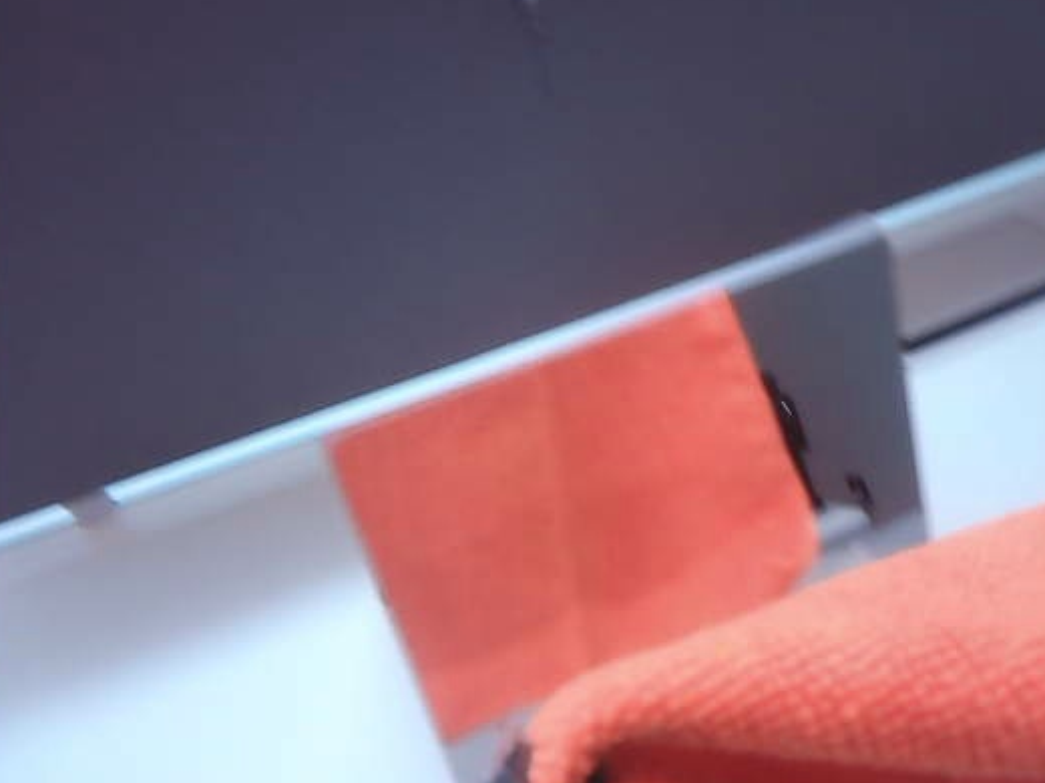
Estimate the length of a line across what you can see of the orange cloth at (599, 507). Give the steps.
True size ≈ 13.2 cm
Edges: (385, 590), (780, 437)
Size in pixels = √((780 - 385)² + (590 - 437)²) = 424 px
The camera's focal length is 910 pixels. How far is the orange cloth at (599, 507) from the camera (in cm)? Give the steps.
Distance = focal length · true size / size in pixels = 910 · 13.2 / 424 = 28.3 cm
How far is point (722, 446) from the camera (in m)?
0.291
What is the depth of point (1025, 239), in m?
0.699
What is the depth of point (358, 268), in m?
0.524
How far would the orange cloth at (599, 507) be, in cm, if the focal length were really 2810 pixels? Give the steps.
Distance = focal length · true size / size in pixels = 2810 · 13.2 / 424 = 87.5 cm
